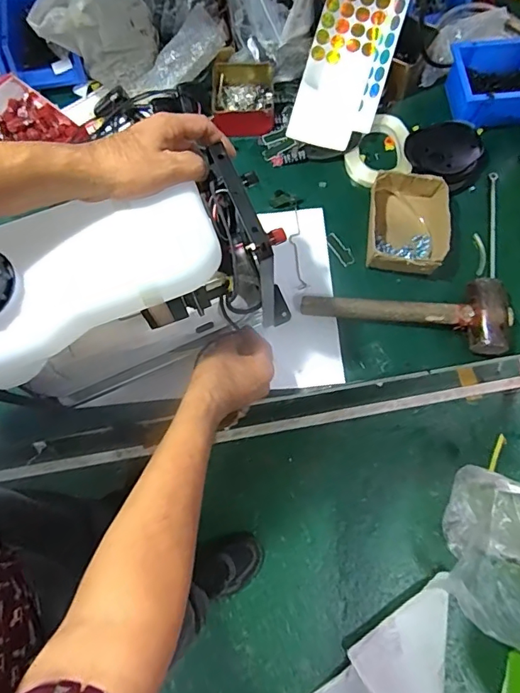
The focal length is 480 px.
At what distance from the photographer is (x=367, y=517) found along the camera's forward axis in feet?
4.267

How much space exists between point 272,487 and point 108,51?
1079mm

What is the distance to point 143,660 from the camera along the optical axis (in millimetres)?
330

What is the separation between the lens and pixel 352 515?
130.1 cm

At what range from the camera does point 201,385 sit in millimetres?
519

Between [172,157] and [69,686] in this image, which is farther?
[172,157]

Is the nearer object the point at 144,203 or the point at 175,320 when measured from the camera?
the point at 144,203

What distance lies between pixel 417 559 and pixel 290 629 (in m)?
0.370

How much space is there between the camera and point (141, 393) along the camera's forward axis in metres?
0.661

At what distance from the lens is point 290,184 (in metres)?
0.724

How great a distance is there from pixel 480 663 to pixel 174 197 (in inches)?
53.18

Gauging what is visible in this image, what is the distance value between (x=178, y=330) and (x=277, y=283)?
7.57 inches

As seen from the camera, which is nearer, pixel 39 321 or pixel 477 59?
pixel 39 321

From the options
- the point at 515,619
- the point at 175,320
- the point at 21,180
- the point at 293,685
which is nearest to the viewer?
the point at 21,180

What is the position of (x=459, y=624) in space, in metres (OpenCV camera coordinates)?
(0.494, 0.678, 1.241)

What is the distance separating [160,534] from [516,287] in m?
0.594

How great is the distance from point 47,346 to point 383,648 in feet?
3.801

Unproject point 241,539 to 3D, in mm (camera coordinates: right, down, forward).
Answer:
(-46, 476, 1252)

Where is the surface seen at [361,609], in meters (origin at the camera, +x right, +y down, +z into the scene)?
(0.256, 0.651, 1.263)

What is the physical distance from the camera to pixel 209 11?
28.85 inches

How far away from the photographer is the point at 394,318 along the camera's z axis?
0.648m

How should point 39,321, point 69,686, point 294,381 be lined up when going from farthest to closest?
point 294,381 → point 39,321 → point 69,686

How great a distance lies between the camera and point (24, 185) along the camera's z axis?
37.4 cm
